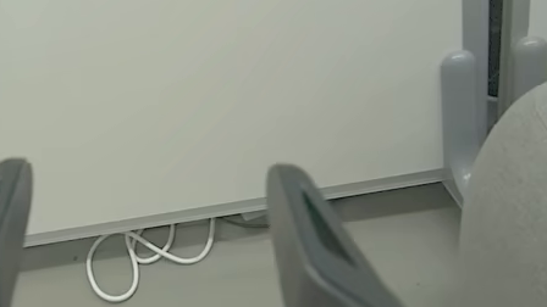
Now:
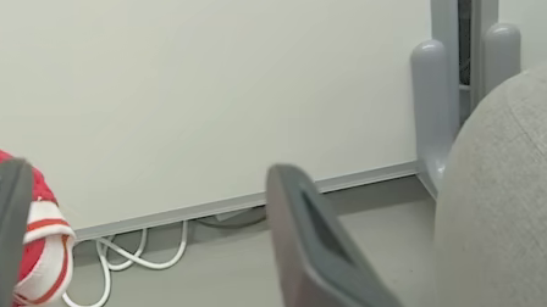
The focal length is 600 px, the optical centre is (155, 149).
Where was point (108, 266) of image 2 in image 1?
[136, 259]
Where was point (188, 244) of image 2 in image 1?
[215, 241]
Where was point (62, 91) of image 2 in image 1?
[102, 88]
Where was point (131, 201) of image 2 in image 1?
[162, 197]
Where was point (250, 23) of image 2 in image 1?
[286, 28]
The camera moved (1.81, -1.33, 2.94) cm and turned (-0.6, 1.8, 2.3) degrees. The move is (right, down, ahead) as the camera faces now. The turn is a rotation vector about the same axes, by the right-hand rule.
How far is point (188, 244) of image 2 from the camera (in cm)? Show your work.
In image 1: (215, 241)
Lens distortion: small
Without the rotation = (215, 241) rotated by (0.6, -1.8, -2.3) degrees = (199, 232)
Parallax in y = 232 - 244 = -12 px
Pixels from centre = 232 - 149 = 83 px
Depth = (focal length × move down - pixels from centre × move ahead) / parallax = (600 × (-1.33) - 83 × 2.94) / (-12) = (-798 - 244.02) / (-12) = -1042.02 / (-12) = 86.8 cm
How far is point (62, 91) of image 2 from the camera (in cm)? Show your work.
In image 1: (102, 88)
Lens distortion: small
Without the rotation = (102, 88) rotated by (0.6, -1.8, -2.3) degrees = (80, 84)
Parallax in x = 80 - 62 = 18 px
Pixels from centre = 80 - 155 = -75 px
Depth = (focal length × move right - pixels from centre × move ahead) / parallax = (600 × 1.81 - (-75) × 2.94) / 18 = (1086 - (-220.5)) / 18 = 1306.5 / 18 = 72.6 cm
